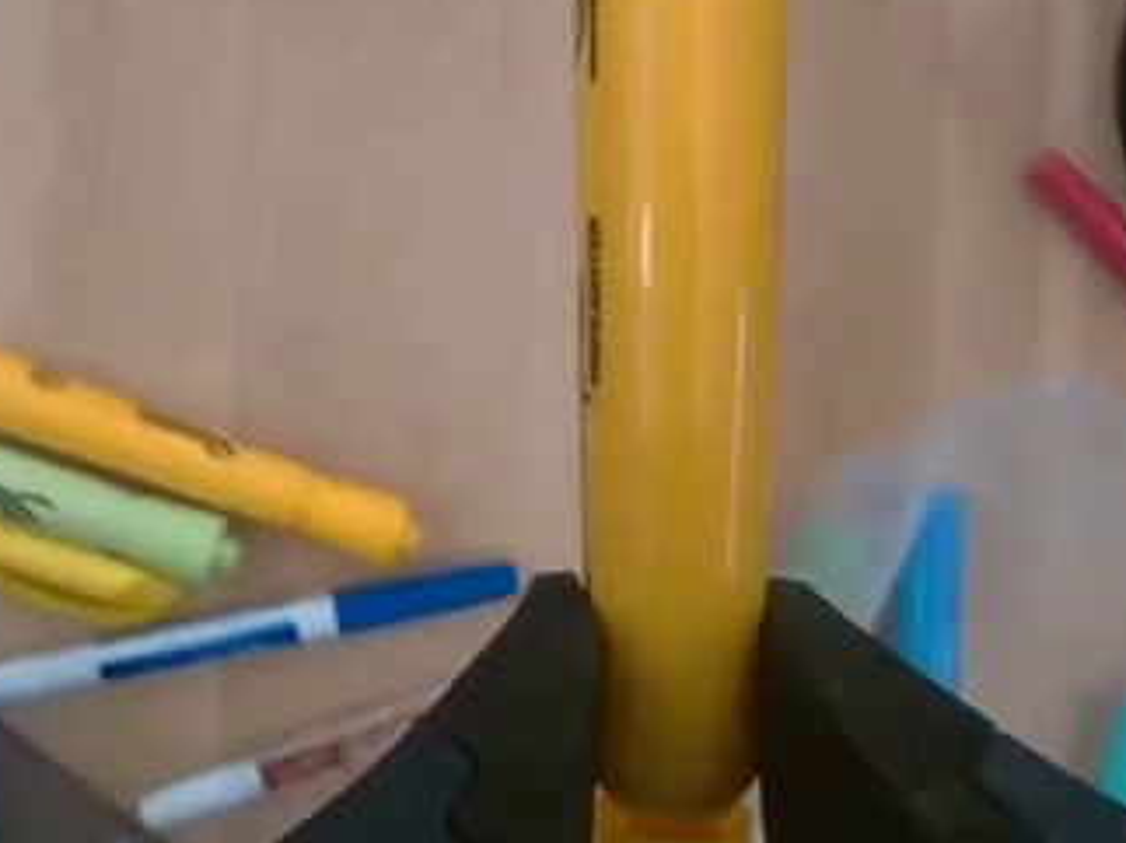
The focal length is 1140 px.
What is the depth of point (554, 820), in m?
0.065
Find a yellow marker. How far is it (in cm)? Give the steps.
Position in the image: (669, 299)
Edges: (585, 468), (764, 468)
Size in pixels = 764 - 585 = 179 px
Physical size: about 1.5 cm
Depth = focal length * physical size / size in pixels = 1140 * 1.5 / 179 = 9.6 cm
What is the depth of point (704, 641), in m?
0.096
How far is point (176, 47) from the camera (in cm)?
28.6
